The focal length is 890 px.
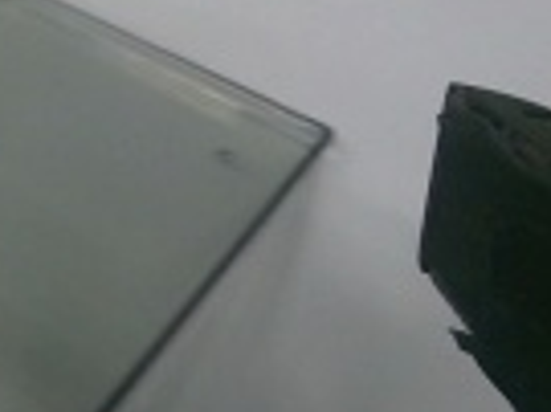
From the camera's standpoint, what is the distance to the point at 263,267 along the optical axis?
0.559 ft

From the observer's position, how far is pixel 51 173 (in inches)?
6.89

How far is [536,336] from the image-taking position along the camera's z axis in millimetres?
82

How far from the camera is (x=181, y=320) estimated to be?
162 millimetres

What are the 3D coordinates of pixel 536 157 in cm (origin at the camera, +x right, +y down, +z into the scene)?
(2.3, -0.5, 8.6)

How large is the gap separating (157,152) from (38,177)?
0.081 feet

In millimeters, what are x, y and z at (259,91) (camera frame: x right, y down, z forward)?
(-4, -25, 192)

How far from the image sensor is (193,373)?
158 millimetres

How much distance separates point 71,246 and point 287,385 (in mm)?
46

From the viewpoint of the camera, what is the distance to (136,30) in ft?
0.648

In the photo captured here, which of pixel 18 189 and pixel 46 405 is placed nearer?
pixel 46 405

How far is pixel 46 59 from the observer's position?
0.190 m

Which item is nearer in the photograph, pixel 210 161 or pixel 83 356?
pixel 83 356

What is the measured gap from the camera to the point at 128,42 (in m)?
0.195

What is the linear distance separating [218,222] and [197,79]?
3.6cm

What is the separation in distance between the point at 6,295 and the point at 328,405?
6.0cm

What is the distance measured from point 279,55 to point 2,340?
0.285 ft

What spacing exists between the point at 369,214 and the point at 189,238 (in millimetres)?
35

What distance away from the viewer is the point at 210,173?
180 millimetres

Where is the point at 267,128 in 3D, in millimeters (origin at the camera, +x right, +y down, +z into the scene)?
(-2, -16, 187)
